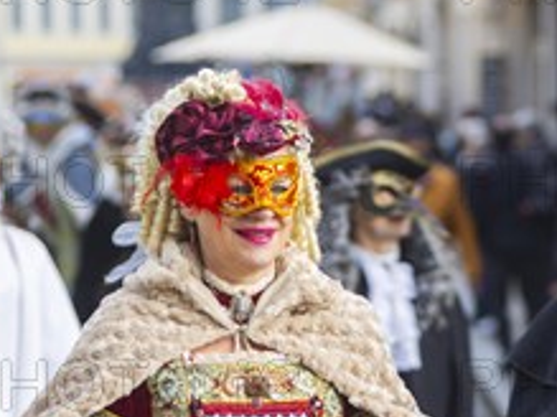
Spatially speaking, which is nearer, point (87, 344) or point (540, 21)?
point (87, 344)

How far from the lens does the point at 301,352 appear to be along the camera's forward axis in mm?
8263

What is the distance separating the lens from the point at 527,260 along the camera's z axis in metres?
30.6

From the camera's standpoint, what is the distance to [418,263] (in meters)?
13.5

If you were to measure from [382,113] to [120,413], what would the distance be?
3545cm

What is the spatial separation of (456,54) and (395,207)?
49963 millimetres

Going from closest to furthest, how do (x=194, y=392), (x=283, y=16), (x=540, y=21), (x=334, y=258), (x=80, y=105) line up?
(x=194, y=392) < (x=334, y=258) < (x=80, y=105) < (x=283, y=16) < (x=540, y=21)

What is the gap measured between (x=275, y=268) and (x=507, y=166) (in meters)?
23.4

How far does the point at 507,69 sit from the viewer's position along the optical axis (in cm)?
5724

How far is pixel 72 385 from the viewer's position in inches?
327

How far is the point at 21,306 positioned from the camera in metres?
12.6

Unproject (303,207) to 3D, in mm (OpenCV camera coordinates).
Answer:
(50, -2, 8544)

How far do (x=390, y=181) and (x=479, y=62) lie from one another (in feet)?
148

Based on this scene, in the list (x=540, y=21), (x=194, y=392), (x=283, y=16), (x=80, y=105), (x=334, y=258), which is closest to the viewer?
(x=194, y=392)

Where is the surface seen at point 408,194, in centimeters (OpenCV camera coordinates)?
(40, -4, 1344)

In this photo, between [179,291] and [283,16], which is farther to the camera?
[283,16]

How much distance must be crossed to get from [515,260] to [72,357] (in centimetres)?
2254

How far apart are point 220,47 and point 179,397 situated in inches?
1082

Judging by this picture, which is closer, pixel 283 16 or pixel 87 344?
pixel 87 344

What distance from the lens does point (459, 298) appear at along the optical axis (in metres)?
13.3

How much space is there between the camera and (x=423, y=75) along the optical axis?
73802mm

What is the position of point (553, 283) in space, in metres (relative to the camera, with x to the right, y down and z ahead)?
(1.84, 0.50, 29.28)

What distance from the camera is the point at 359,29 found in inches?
1462
